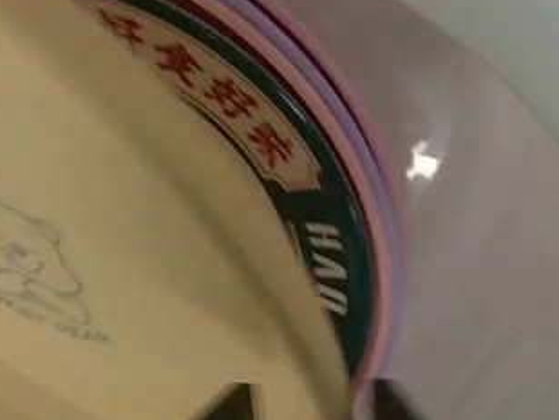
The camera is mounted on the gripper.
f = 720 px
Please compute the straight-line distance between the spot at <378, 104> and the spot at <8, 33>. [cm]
Somewhere around 12.1 cm.
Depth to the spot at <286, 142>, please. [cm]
The depth is 19.3 cm.
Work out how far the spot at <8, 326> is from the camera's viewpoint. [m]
0.193 m or so.
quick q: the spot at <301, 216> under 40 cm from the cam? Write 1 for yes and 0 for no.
1
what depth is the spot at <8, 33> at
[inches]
It's roughly 4.8 in from the lens.
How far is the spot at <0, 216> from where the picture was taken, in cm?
Close to 16.6 cm.
